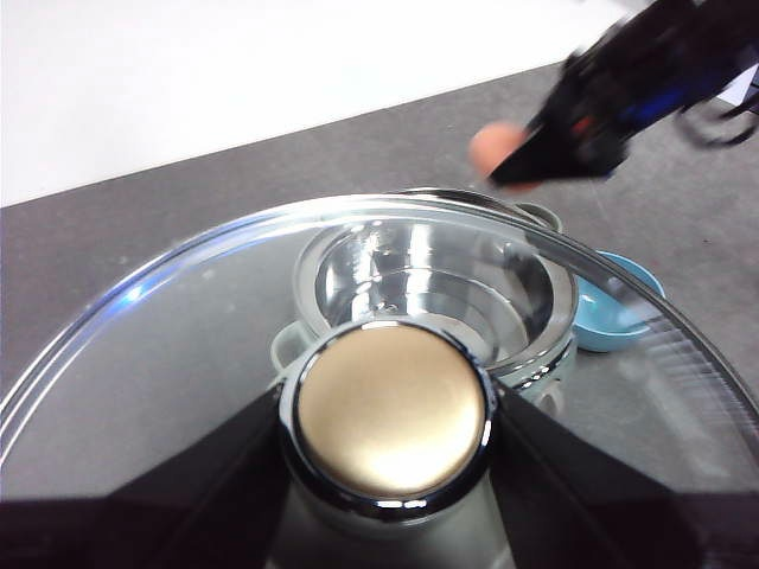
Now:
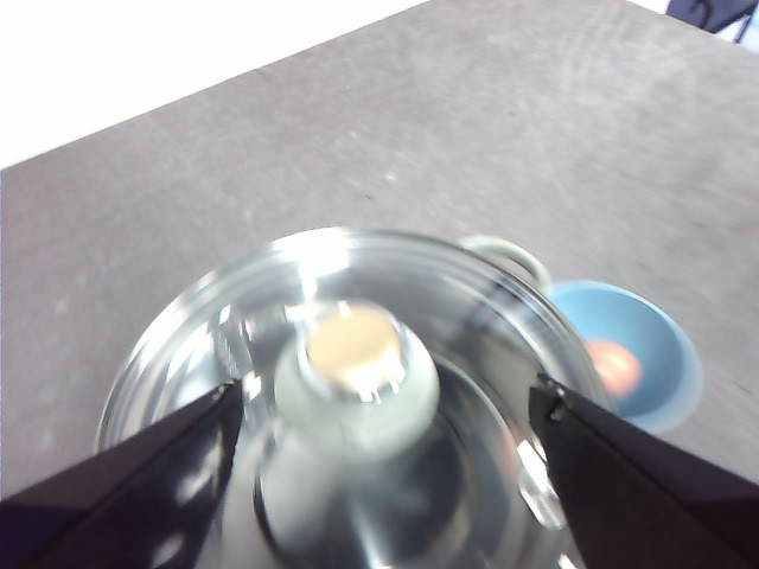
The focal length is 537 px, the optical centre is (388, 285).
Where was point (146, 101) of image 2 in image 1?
[306, 122]
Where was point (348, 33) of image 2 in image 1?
[455, 90]
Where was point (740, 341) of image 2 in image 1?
[719, 317]
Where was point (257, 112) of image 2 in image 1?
[382, 136]
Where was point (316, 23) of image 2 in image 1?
[432, 80]
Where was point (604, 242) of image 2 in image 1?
[627, 244]
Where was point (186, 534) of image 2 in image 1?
on the gripper
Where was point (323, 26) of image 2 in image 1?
[437, 83]
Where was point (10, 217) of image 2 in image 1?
[212, 183]
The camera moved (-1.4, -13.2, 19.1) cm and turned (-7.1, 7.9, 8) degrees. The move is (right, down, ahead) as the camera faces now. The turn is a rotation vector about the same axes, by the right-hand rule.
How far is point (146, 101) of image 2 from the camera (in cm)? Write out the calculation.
Same point in image 1: (306, 122)
Lens distortion: small
Corrected for the turn = (306, 122) rotated by (7.1, -7.9, -8) degrees = (193, 59)
Disparity in x = 193 − 146 = 47 px
Pixels from centre = 193 − 388 = -195 px
Depth = (focal length × move right − pixels from centre × move ahead) ÷ disparity = (537 × (-1.4) − (-195) × 19.1) ÷ 47 = (-751.8 − (-3724.5)) ÷ 47 = 2972.7 ÷ 47 = 63.2 cm
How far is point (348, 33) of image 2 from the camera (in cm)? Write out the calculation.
Same point in image 1: (455, 90)
Lens distortion: small
Corrected for the turn = (455, 90) rotated by (7.1, -7.9, -8) degrees = (348, 9)
Disparity in y = 9 − 33 = -24 px
Pixels from centre = 9 − 285 = -276 px
Depth = (focal length × move down − pixels from centre × move ahead) ÷ disparity = (537 × (-13.2) − (-276) × 19.1) ÷ (-24) = (-7088.4 − (-5271.6)) ÷ (-24) = -1816.8 ÷ (-24) = 75.7 cm
